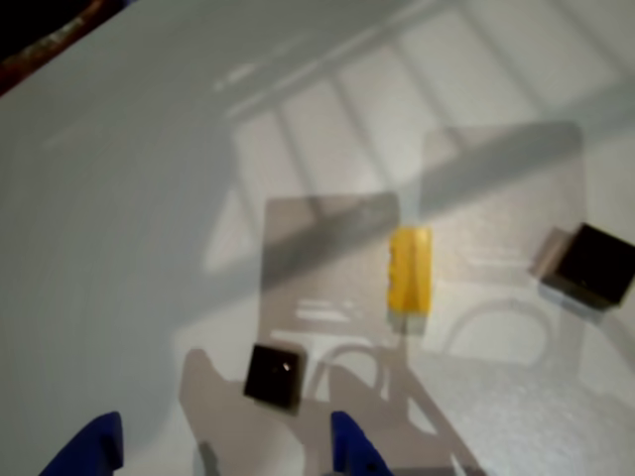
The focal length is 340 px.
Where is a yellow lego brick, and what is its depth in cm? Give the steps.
Location: (418, 285)
Edge pixels: (389, 270), (431, 270)
Apparent span = 431 − 389 = 42 px
True span ≈ 1.2 cm
Distance = focal length × true span / apparent span = 340 × 1.2 / 42 = 9.7 cm
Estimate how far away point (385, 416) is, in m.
0.106
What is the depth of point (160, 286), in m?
0.145
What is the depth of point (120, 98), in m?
0.183
